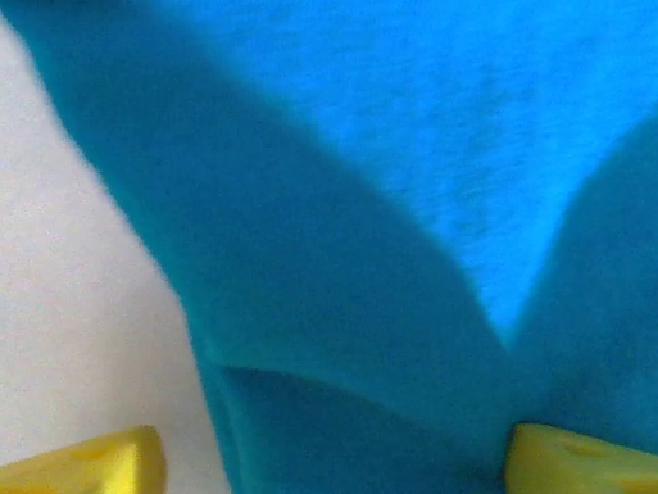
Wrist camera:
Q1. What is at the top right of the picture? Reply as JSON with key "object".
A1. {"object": "blue fabric"}

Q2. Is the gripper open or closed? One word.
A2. Open

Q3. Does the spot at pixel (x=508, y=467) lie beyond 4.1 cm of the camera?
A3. yes

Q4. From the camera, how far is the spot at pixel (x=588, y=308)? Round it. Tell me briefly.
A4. It's about 9 cm away.

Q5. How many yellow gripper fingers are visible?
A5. There are two yellow gripper fingers visible.

